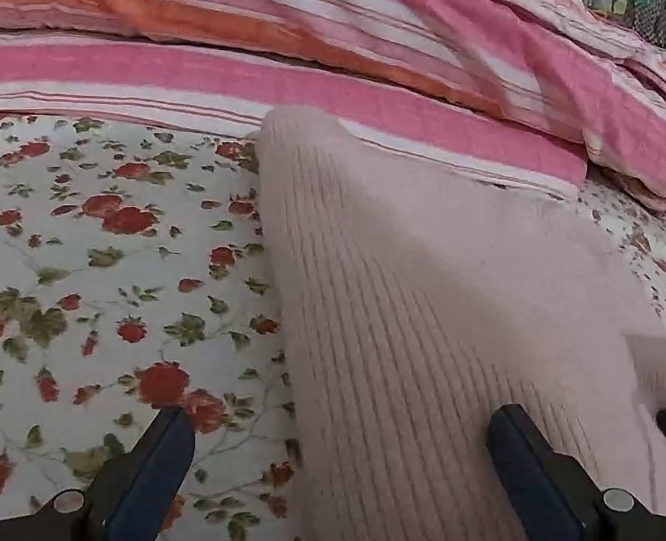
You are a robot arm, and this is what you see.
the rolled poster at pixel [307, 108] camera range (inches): No rolled poster in view.
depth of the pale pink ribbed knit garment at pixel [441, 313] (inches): 5
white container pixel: Can't see any white container.
